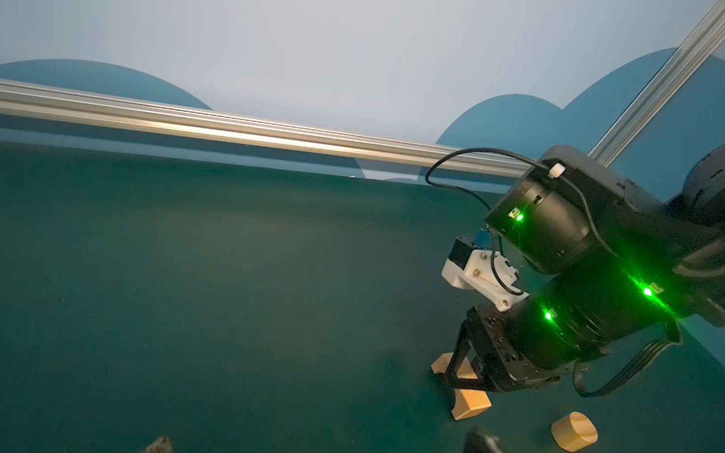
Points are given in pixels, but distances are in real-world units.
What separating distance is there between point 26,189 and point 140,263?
0.18m

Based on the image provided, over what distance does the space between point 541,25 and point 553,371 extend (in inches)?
21.48

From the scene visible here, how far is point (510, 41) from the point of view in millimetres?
605

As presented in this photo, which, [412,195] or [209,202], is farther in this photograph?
[412,195]

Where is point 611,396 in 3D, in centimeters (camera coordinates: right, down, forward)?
(32.8, 21.3, 46.9)

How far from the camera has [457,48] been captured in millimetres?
578

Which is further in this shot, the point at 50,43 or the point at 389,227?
the point at 389,227

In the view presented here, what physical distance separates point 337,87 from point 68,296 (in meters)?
0.45

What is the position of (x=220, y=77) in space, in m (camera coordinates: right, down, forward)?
(-0.207, -0.198, 0.466)

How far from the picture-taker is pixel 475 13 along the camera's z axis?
55.6cm

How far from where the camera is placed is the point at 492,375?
27.9 centimetres

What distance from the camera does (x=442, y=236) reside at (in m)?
0.59

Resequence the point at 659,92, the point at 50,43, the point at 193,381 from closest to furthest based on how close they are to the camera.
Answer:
the point at 193,381, the point at 50,43, the point at 659,92

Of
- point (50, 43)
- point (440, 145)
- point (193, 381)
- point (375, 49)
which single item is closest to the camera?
point (193, 381)

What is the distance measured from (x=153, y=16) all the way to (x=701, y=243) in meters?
0.54

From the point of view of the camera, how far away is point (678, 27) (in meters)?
0.71

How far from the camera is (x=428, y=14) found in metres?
0.53

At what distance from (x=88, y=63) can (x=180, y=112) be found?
0.12 m

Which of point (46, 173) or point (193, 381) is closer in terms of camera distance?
point (193, 381)

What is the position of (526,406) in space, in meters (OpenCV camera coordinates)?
(0.192, 0.202, 0.403)

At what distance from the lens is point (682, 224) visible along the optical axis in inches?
8.44

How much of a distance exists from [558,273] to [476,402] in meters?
0.17

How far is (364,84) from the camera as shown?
1.821 ft
